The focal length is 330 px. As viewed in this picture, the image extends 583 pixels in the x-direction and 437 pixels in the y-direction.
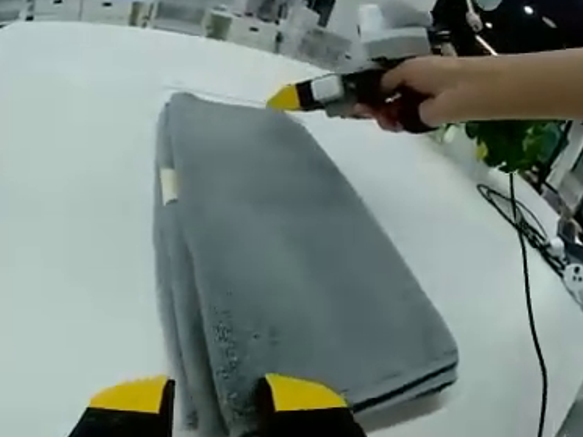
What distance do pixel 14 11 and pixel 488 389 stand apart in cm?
301.3

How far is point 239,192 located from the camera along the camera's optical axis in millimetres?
244

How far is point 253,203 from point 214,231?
0.048 metres

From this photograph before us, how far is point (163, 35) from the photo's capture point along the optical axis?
0.784 m

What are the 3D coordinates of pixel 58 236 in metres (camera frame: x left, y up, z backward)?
(0.140, -0.010, -0.166)

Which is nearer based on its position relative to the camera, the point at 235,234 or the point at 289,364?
the point at 289,364

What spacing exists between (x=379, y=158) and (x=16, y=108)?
504mm

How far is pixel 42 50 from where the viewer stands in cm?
42.9

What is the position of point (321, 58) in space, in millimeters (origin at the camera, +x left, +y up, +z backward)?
(-314, 1429, -2741)

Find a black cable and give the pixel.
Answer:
[530,317]

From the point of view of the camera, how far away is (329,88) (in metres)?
0.307

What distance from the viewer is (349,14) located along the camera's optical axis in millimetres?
3279

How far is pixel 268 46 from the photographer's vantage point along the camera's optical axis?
8.332 ft

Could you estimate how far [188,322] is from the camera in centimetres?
15.7

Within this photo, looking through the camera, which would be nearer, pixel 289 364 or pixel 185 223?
pixel 289 364

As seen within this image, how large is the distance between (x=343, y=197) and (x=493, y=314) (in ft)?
0.692

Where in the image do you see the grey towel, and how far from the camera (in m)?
[280, 255], 0.206 m

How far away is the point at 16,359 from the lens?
0.334ft

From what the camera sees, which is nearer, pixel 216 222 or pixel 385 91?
pixel 216 222
